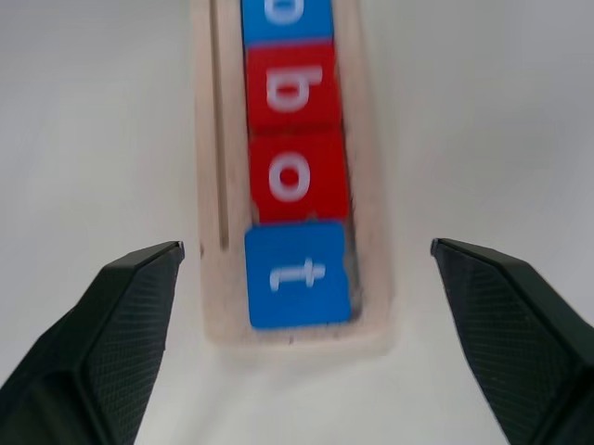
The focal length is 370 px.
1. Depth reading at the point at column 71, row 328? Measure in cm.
around 6.0 centimetres
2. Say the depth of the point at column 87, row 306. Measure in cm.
around 6.4 centimetres
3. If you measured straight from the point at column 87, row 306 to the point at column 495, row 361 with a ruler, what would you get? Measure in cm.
around 7.9 centimetres
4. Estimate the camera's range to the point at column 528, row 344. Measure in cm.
around 6.4 centimetres
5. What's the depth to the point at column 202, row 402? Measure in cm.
around 12.5 centimetres
